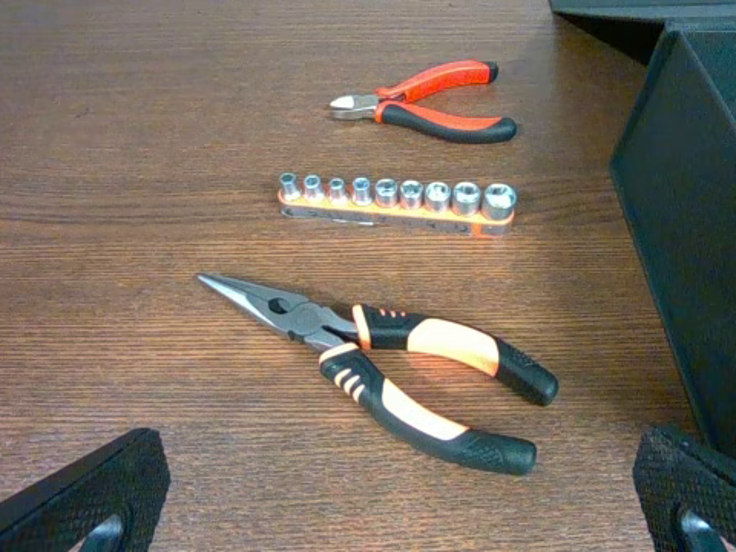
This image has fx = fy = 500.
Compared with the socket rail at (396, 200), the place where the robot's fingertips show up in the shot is lower.
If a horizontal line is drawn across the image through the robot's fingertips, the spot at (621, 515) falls below it.
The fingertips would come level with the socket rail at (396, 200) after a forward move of 0.174 meters.
